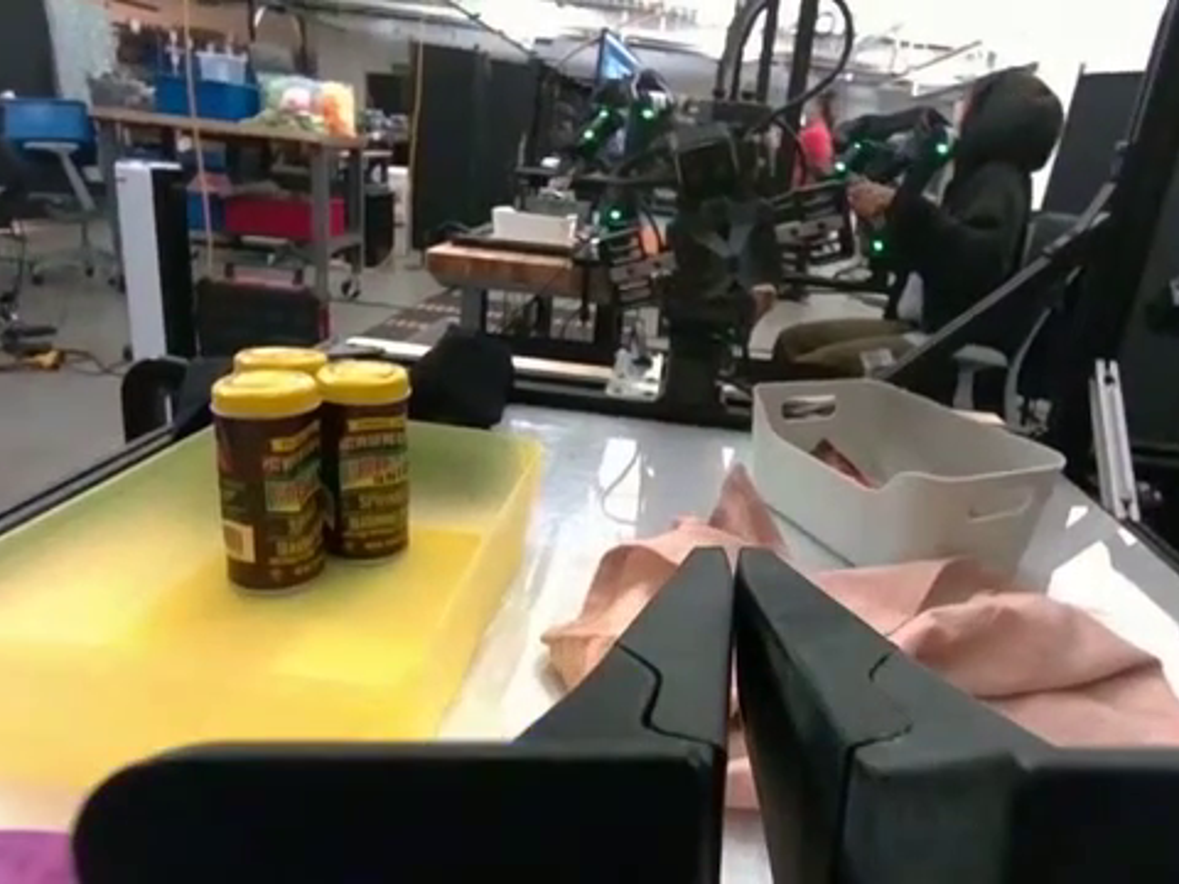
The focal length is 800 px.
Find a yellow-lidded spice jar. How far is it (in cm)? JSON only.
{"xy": [261, 401], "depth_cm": 38.3}
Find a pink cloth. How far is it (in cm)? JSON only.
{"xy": [1010, 642], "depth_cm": 40.6}
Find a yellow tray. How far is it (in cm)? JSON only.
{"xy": [55, 671], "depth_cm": 26.5}
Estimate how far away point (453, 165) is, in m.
4.125
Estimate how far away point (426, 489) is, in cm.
51.1
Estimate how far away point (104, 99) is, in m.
3.708
